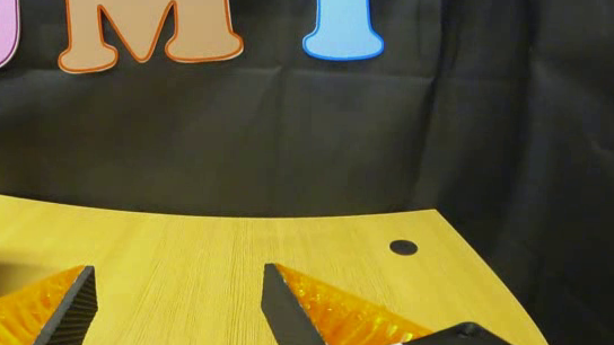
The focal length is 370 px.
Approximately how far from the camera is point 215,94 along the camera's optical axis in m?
0.69

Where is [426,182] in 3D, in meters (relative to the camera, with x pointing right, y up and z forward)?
(0.291, -0.029, 0.866)

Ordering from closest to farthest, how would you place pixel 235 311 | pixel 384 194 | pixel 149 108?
pixel 235 311 < pixel 149 108 < pixel 384 194

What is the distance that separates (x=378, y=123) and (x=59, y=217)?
73.2 cm

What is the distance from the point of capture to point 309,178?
2.644 feet

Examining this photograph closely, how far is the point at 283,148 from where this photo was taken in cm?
76.3

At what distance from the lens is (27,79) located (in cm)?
58.5

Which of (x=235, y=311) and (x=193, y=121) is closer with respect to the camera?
(x=235, y=311)

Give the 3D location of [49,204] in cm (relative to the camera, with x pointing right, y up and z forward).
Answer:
(-59.2, -10.0, 71.7)

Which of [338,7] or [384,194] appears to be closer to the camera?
[338,7]

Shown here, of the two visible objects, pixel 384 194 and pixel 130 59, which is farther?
pixel 384 194

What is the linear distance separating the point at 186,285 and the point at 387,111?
54.4cm

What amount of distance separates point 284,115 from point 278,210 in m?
0.24

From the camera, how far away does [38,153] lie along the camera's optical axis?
26.23 inches

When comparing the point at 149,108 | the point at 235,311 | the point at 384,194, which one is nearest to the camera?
the point at 235,311

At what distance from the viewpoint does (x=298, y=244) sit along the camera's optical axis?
73.4cm

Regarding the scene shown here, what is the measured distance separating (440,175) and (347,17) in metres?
0.46

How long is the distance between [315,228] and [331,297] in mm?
681

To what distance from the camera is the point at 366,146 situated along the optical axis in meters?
0.80

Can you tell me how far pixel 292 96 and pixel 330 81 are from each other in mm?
82

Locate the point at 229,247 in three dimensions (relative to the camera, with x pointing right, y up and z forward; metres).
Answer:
(-0.140, -0.162, 0.689)

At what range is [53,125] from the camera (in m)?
0.65

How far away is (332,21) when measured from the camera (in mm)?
666
